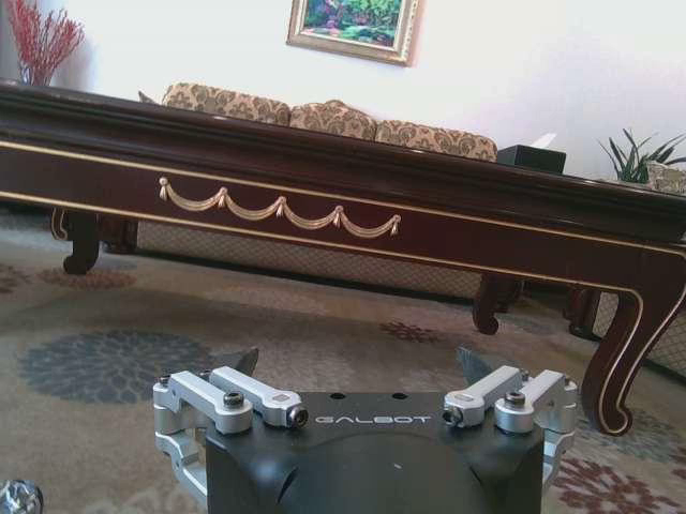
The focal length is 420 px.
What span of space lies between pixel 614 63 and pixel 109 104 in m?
3.231

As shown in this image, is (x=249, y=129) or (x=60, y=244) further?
(x=60, y=244)

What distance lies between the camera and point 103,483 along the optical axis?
0.528 metres

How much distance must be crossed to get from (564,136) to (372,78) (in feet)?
4.469

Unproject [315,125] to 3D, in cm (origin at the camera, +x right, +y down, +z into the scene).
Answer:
(-12.7, -79.9, 248.3)

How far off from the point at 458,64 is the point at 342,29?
0.795 meters

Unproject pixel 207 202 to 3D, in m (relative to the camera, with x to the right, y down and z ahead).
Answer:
(-0.242, -0.108, 0.782)

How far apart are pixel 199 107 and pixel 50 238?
1.055m

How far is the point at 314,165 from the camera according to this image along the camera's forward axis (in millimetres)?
768

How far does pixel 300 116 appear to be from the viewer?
2521 millimetres

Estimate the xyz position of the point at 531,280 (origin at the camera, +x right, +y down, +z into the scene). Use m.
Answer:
(0.384, 0.039, 0.825)

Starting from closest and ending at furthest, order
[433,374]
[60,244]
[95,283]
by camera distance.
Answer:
1. [433,374]
2. [95,283]
3. [60,244]

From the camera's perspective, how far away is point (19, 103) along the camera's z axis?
72.4 cm

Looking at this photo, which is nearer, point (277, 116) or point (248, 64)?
point (277, 116)

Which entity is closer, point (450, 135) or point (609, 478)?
point (609, 478)

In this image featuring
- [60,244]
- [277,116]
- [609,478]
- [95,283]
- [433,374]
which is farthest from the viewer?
[277,116]

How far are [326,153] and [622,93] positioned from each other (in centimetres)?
298.2

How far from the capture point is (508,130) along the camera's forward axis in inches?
110.88

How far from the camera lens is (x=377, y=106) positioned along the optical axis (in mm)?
2777

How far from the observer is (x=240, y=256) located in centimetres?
196.1

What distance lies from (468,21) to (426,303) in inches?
78.03

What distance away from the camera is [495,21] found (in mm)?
2722

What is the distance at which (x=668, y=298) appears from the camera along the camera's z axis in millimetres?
838
